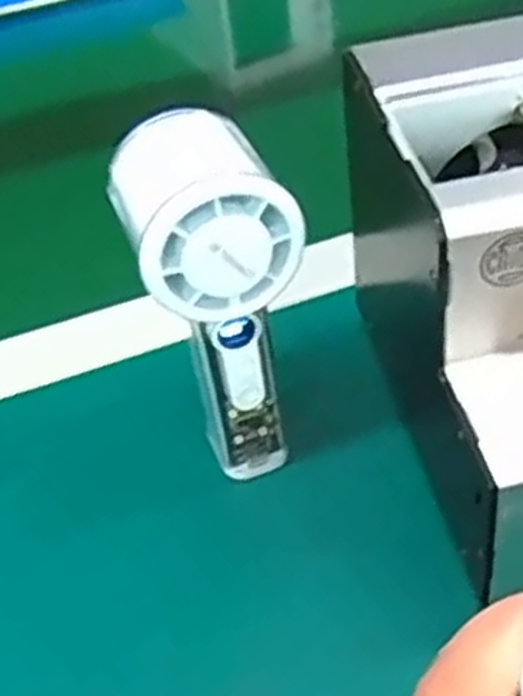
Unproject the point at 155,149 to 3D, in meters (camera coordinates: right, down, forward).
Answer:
(-0.038, -0.073, 0.379)

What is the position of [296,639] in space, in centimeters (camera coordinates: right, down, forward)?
(1.5, 12.1, 40.9)

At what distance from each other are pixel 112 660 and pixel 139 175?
194 millimetres

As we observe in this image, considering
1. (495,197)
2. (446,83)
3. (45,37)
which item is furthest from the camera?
(45,37)

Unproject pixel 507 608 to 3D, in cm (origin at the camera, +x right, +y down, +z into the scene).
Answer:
(5.0, 5.3, 19.6)

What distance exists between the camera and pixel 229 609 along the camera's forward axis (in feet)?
1.370

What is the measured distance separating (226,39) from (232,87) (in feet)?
0.164

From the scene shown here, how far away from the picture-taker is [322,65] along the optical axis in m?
1.066

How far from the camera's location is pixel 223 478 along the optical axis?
0.444 metres

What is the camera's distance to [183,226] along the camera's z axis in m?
0.340

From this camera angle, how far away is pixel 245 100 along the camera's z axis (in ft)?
3.535

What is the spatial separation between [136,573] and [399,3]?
30.32 inches

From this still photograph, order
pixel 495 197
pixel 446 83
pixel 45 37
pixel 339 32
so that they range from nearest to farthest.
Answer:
pixel 495 197
pixel 446 83
pixel 45 37
pixel 339 32

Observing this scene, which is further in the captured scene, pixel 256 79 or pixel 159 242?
pixel 256 79

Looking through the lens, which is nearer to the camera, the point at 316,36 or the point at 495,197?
the point at 495,197

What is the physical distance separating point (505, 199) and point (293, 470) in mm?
175

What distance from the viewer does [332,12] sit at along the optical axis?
3.418 feet

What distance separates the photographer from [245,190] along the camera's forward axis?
0.340m

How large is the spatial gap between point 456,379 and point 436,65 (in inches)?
5.29

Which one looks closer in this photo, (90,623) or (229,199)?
(229,199)

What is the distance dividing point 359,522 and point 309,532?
2.2cm

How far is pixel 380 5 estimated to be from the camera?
1.031 metres

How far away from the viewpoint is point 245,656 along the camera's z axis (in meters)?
0.406
